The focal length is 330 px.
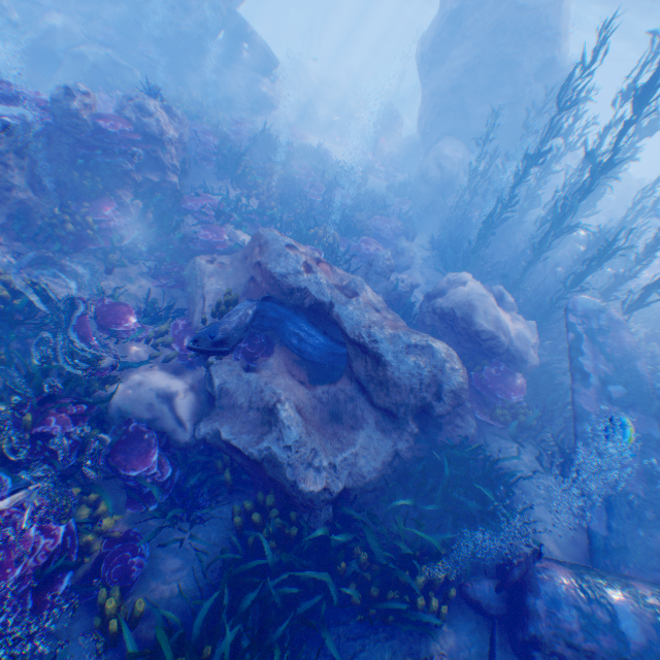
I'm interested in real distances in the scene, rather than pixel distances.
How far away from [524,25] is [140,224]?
19273 mm

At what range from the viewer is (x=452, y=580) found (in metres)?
5.45

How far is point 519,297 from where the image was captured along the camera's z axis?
492 inches

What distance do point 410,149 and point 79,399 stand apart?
80.6 ft

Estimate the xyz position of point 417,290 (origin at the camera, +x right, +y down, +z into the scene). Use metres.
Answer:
(3.41, -1.55, 12.90)

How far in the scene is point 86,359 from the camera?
20.6 ft

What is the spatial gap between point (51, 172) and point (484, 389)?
11431 millimetres

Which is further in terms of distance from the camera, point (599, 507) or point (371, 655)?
point (599, 507)

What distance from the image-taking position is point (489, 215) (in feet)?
38.0

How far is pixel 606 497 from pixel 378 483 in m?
4.36

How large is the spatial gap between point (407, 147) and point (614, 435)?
2369cm

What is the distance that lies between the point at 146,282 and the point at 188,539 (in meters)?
6.12

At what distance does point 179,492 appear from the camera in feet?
19.4

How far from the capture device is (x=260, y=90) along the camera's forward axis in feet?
63.1

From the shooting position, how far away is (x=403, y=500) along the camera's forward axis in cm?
595

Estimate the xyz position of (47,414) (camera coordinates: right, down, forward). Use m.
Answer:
(-4.19, 1.25, 4.91)

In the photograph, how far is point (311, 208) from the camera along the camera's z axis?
13328 mm

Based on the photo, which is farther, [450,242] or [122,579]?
[450,242]

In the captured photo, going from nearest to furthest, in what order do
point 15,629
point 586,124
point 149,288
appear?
point 15,629 → point 149,288 → point 586,124

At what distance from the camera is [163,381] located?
6426mm

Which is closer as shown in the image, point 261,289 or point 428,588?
point 428,588

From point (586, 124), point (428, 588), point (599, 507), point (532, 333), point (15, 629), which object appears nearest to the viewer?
point (15, 629)

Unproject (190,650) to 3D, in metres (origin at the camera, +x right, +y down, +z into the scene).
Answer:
(-1.65, 3.78, 3.89)
